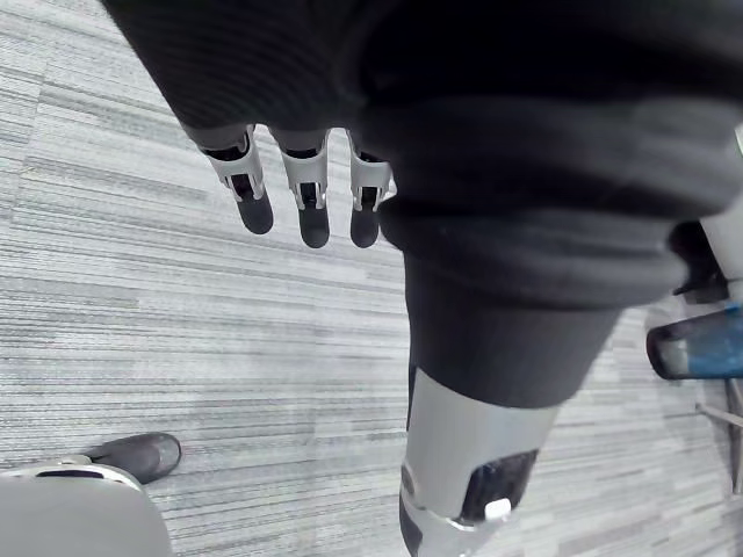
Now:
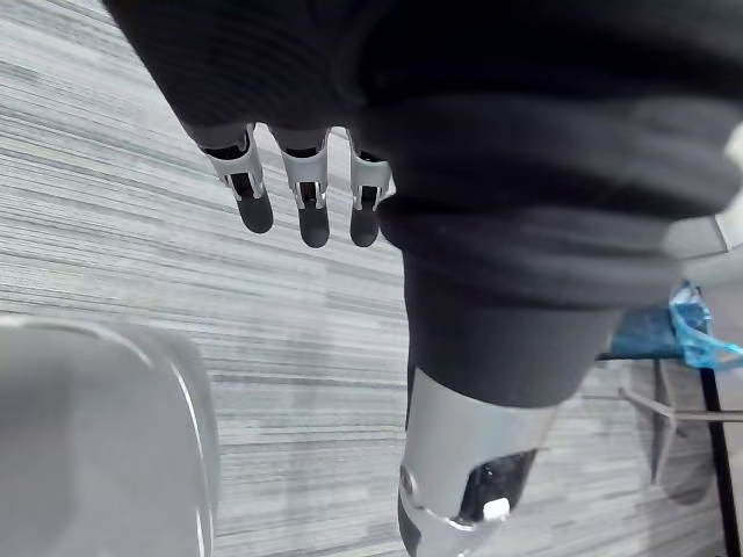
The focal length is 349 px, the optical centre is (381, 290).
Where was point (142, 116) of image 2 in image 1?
hidden
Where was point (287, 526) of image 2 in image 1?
out of view
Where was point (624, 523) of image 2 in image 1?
[713, 534]
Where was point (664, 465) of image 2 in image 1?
[741, 474]
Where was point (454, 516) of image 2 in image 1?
on the gripper
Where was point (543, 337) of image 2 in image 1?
on the gripper
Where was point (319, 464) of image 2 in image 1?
hidden
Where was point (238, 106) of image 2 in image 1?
on the gripper
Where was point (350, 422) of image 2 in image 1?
hidden
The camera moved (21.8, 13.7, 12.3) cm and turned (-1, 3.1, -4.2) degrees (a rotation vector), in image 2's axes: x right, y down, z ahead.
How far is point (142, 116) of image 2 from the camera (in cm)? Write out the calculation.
Match in image 1: hidden, so can't triangulate
Depth by eye ≈ 54.5 cm
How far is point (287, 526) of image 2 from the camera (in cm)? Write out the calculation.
Match in image 1: out of view, so can't triangulate
Depth by eye ≈ 54.9 cm
